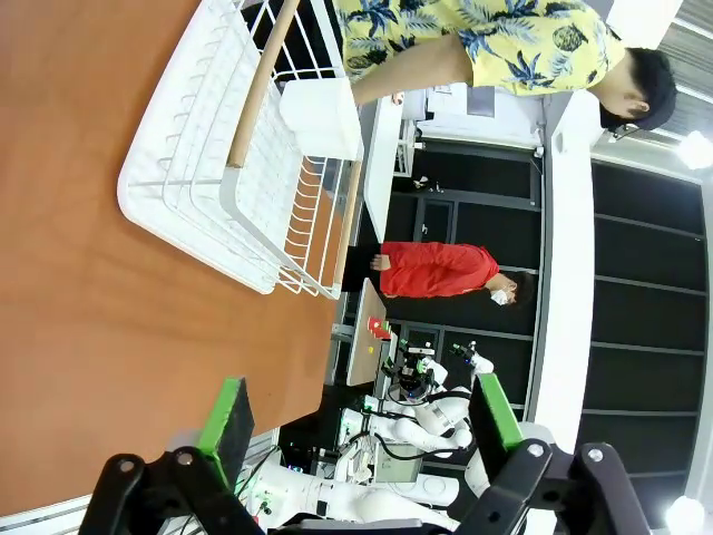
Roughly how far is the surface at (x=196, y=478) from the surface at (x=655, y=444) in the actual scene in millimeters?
4460mm.

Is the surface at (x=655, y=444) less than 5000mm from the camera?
Yes.

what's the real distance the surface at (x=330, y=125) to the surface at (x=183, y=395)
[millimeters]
430mm.

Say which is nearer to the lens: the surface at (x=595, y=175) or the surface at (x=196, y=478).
The surface at (x=196, y=478).

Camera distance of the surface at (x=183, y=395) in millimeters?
485mm.

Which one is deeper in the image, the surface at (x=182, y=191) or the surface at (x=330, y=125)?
The surface at (x=330, y=125).

